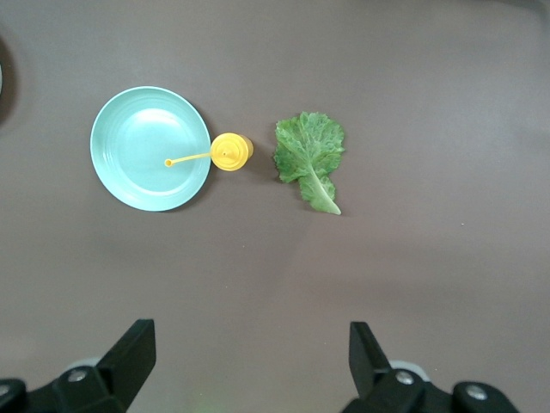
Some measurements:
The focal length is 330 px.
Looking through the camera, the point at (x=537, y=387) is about 617 mm away.
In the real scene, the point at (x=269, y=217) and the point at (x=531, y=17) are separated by 512 mm, point to point.
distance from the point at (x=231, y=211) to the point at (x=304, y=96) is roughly 226 mm
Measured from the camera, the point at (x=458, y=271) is 582 mm away.
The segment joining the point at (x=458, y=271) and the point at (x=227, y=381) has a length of 473 mm.
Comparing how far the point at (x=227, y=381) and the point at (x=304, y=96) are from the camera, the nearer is the point at (x=304, y=96).
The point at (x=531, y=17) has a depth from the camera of 507 mm.
